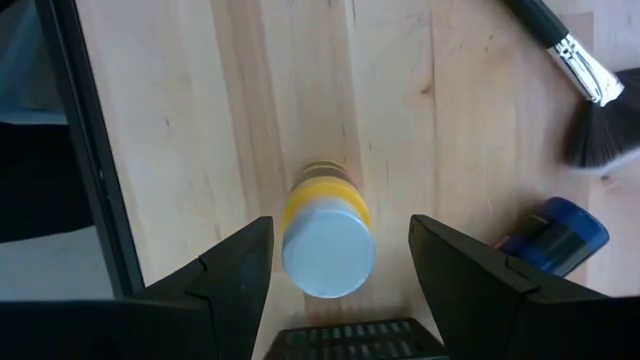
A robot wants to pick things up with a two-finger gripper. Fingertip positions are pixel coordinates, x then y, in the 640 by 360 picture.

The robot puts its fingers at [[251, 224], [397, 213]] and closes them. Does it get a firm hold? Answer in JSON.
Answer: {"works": true}

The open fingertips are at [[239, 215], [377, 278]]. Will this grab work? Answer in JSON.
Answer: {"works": true}

